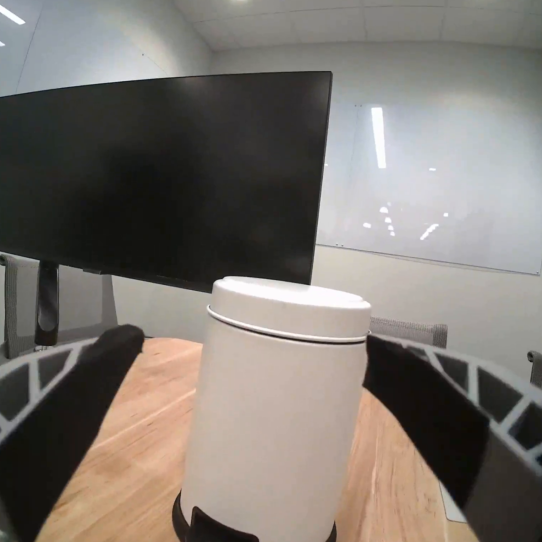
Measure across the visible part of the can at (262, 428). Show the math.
Real size ≈ 15.4 cm
Edge pixels: (192, 417), (352, 444)
Size in pixels = √((352 - 192)² + (444 - 417)²) = 162 px
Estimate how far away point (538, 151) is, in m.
2.329
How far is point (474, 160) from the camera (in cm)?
249.6
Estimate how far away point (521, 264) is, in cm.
231.6
